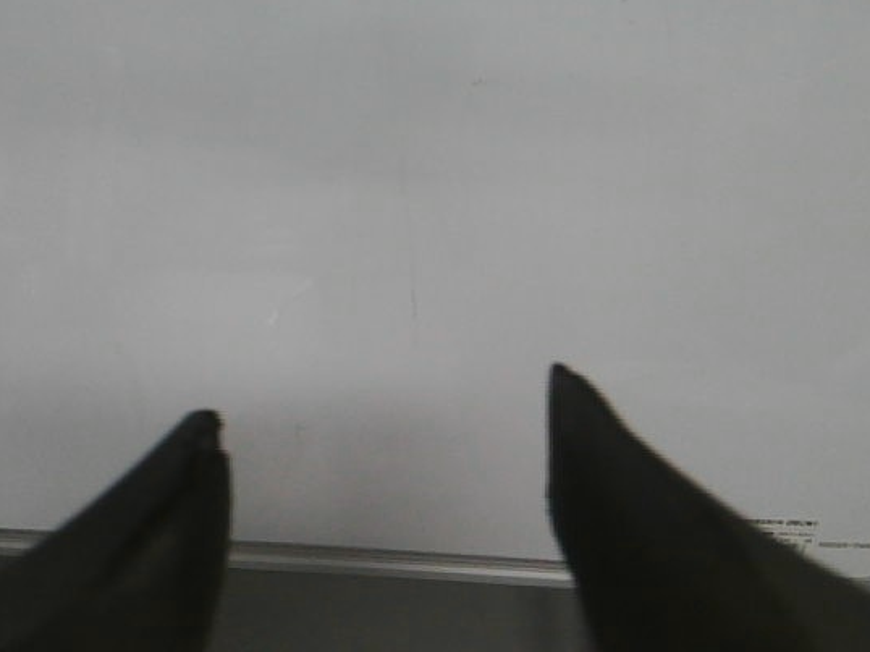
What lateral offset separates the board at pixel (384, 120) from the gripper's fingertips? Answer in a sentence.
To be in line with the board at pixel (384, 120), the fingertips should slide 0.1 inches to the left.

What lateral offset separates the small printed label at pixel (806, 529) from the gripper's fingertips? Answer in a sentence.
Measured left/right from the fingertips, the small printed label at pixel (806, 529) sits 7.8 inches to the right.

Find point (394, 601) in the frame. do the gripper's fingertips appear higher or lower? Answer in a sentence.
The gripper's fingertips are higher in the frame.

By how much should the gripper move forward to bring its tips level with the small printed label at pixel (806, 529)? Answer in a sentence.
Only counting the approach direction, the small printed label at pixel (806, 529) is forward of the fingertip plane by 8.5 inches.

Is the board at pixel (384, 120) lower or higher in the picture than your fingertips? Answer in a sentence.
In the picture, the board at pixel (384, 120) appears higher than the fingertips.

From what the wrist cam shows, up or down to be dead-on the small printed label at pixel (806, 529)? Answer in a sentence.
In the camera picture, the jaws need to travel toward the small printed label at pixel (806, 529) by going down.

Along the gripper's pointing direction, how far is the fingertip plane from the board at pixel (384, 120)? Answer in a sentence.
The gripper's remaining advance to be level with the board at pixel (384, 120) is 7.5 inches.

